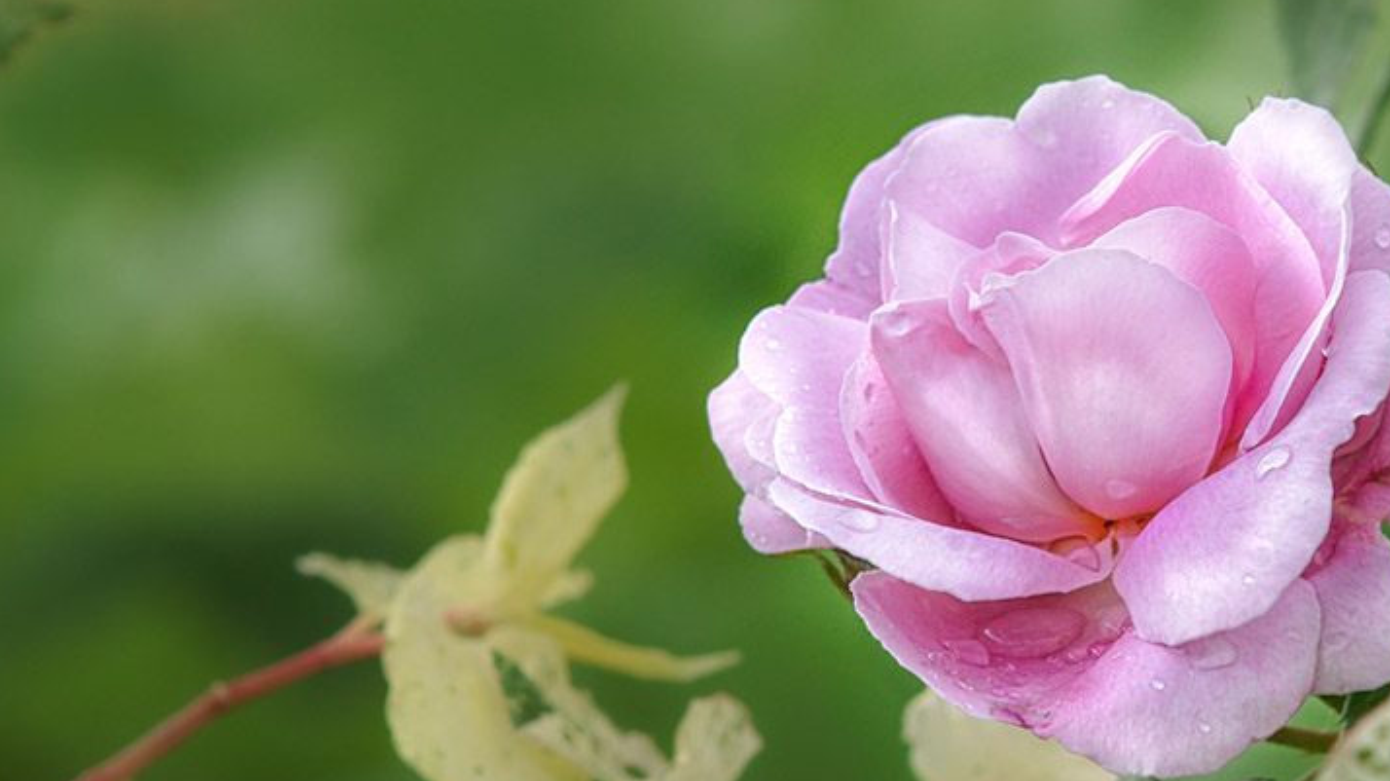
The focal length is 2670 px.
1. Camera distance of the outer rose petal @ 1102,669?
0.294m.
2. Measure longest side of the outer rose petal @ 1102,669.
0.047m.
